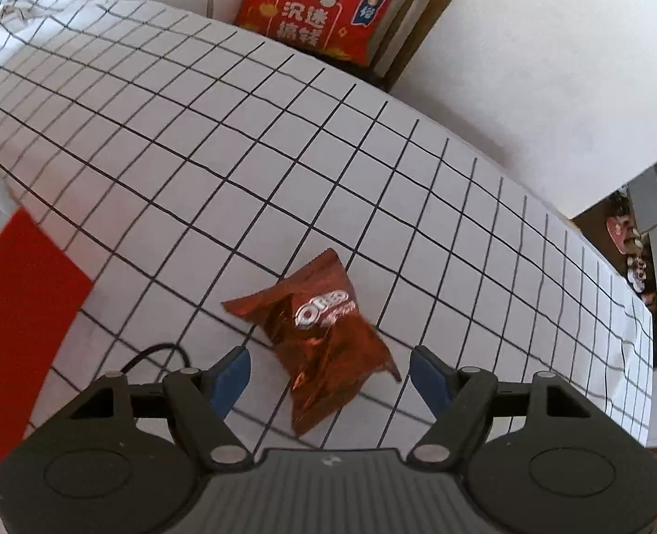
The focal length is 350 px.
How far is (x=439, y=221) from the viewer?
298 millimetres

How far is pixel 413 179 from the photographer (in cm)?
30.7

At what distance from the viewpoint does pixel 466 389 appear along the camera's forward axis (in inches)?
3.35

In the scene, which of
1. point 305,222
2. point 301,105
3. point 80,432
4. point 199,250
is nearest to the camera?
point 80,432

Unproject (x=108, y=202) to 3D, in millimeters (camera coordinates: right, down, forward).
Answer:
(-167, -49, 222)

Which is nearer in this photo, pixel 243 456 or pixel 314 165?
pixel 243 456

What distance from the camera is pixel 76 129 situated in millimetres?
232

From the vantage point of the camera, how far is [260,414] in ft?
0.672

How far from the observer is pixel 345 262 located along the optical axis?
258 mm

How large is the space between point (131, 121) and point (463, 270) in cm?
32.2

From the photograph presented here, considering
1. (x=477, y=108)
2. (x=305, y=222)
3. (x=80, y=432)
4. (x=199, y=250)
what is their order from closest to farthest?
(x=80, y=432) → (x=199, y=250) → (x=305, y=222) → (x=477, y=108)

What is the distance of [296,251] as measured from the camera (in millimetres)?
251

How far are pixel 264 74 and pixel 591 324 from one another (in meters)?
0.458

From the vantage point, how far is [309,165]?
0.920 feet

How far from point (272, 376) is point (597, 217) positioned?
92.15 inches

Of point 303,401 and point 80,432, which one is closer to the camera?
point 80,432

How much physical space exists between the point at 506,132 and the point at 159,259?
1.044m

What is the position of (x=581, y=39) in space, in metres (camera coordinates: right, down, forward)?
(0.636, -0.578, 0.550)

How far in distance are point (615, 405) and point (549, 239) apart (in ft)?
0.769

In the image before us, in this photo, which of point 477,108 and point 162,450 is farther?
point 477,108

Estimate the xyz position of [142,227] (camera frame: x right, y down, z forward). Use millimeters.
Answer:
(-135, -29, 224)

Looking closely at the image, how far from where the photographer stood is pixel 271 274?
0.788 feet

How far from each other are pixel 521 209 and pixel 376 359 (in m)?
0.268
